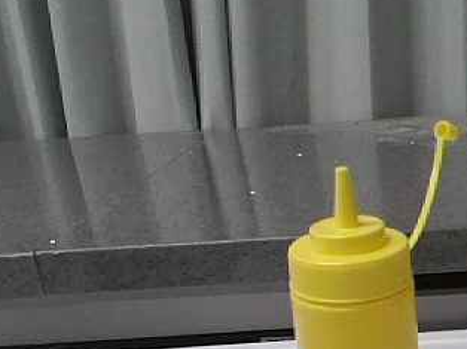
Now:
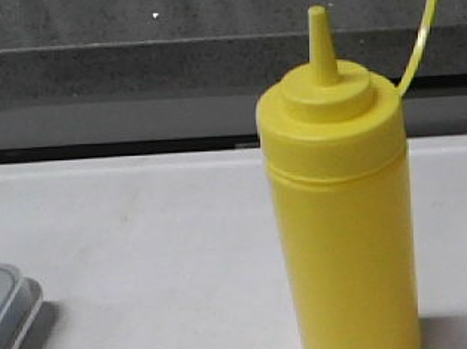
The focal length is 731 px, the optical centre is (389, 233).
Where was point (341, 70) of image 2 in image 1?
[360, 219]
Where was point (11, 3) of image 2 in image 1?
[79, 220]
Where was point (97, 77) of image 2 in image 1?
[146, 274]
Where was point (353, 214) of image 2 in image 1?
[365, 332]
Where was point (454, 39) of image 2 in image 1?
[459, 241]
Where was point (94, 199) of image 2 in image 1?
out of view
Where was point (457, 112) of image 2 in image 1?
[464, 308]
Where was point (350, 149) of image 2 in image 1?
[364, 272]
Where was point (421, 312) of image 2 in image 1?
out of view
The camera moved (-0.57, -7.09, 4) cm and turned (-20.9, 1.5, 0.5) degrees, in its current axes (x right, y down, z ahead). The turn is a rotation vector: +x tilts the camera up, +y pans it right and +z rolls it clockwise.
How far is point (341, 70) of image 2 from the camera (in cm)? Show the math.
In image 1: (360, 219)
Lens distortion: small
Without the rotation = (360, 219) rotated by (20.9, -1.5, -0.5) degrees = (336, -62)
Shift in y = -62 - 70 = -132 px
Pixels from centre = -62 - 233 = -295 px
Depth = (focal length * move down - pixels from centre * move ahead) / shift = (731 * (-7.09) - (-295) * 4) / (-132) = (-5182.79 - (-1180)) / (-132) = -4002.79 / (-132) = 30.3 cm
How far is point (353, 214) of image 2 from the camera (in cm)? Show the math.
In image 1: (365, 332)
Lens distortion: small
Without the rotation = (365, 332) rotated by (20.9, -1.5, -0.5) degrees = (345, 62)
Shift in y = 62 - 214 = -152 px
Pixels from centre = 62 - 233 = -171 px
Depth = (focal length * move down - pixels from centre * move ahead) / shift = (731 * (-7.09) - (-171) * 4) / (-152) = (-5182.79 - (-684)) / (-152) = -4498.79 / (-152) = 29.6 cm
